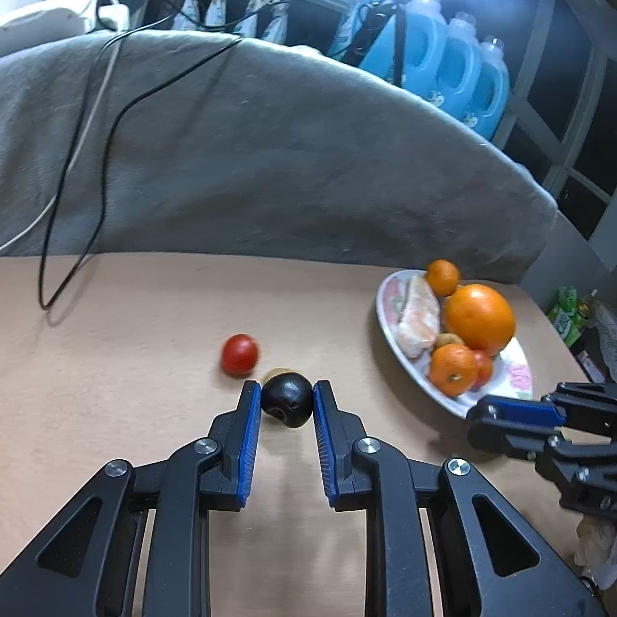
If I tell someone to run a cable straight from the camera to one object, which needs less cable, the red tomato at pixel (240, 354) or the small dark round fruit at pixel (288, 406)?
the small dark round fruit

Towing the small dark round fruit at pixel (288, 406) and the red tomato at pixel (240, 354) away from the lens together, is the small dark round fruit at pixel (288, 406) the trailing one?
yes

